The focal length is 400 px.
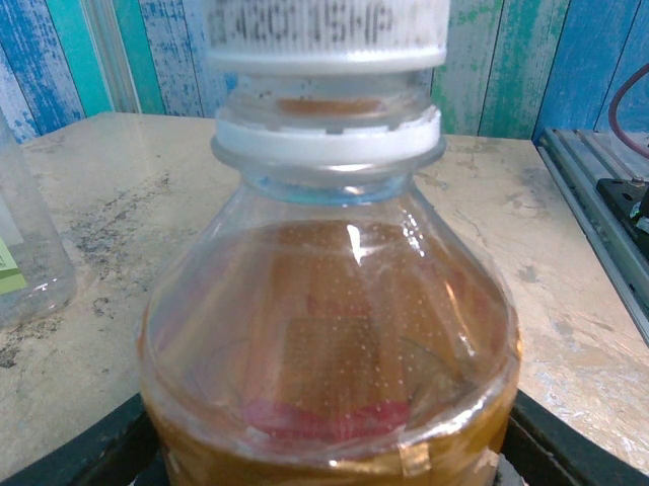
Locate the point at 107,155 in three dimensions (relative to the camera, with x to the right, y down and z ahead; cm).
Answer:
(-28.8, -11.6, 51.8)

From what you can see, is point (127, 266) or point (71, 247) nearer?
point (127, 266)

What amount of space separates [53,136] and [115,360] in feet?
1.67

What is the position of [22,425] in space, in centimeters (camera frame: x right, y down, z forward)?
(-15.4, 9.3, 19.9)

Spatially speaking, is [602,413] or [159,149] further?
[159,149]

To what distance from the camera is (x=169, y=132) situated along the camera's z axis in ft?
1.97

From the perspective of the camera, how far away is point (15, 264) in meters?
0.24

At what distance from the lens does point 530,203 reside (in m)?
0.40

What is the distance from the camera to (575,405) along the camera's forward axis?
20.6 centimetres

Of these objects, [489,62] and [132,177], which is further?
[489,62]

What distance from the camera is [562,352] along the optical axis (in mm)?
236

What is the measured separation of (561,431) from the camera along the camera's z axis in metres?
0.06

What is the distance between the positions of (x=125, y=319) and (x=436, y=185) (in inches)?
12.89

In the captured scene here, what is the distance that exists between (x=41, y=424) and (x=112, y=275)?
0.12m

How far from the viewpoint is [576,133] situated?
1.905ft

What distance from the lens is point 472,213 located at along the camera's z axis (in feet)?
1.25

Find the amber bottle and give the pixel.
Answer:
(325,344)

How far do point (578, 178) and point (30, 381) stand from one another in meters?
0.53
